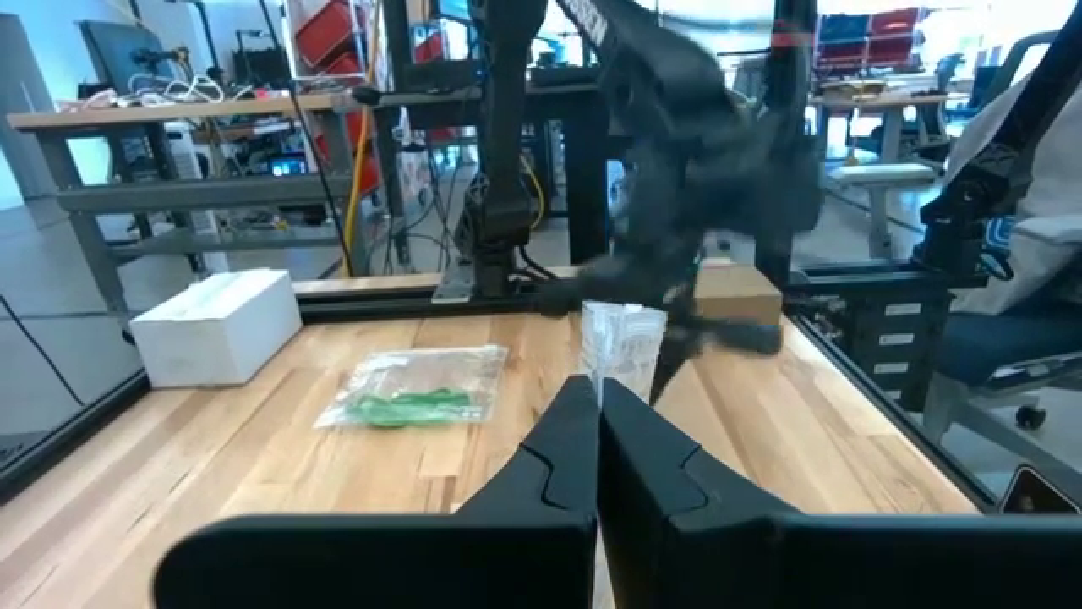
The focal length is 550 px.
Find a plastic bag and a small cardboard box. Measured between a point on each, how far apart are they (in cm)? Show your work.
Plastic bag: at (423, 386), depth ≈ 56.5 cm
Small cardboard box: at (220, 329), depth ≈ 56.3 cm
Offset in the image plane ≈ 21.9 cm
Depth offset = 56.5 - 56.3 = 0.2 cm
Distance = √(offset in the image plane² + depth offset²) = √(21.9² + 0.2²) = 21.9 cm
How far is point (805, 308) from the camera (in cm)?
72.2
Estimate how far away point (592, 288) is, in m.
0.376
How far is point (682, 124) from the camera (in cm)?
37.1
